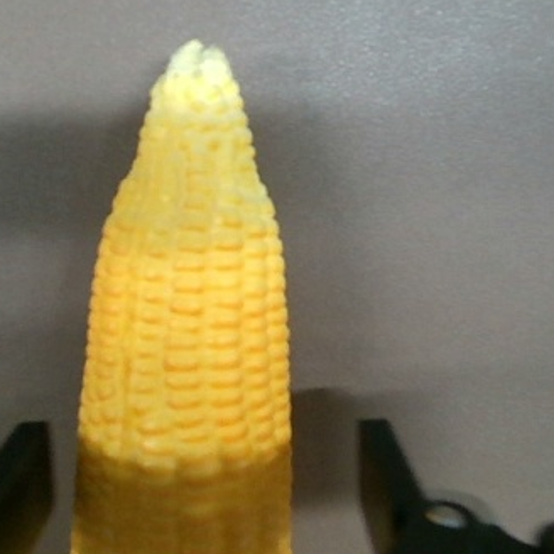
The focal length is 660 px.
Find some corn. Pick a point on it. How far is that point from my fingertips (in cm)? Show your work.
Where the fingertips would meet: at (206, 439), depth ≈ 16.4 cm
Corn: at (188, 333), depth ≈ 12.5 cm
Ahead = object depth - fingertip depth = 12.5 - 16.4 = -3.9 cm
Right of the fingertips ≈ -0.1 cm
Down from the fingertips ≈ -3.5 cm
Straight-line distance = √(ahead² + right² + down²) = √((-3.9)² + (-0.1)² + (-3.5)²) = 5.2 cm
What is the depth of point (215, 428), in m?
0.125
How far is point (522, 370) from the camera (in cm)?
16.4
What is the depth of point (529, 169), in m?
0.156
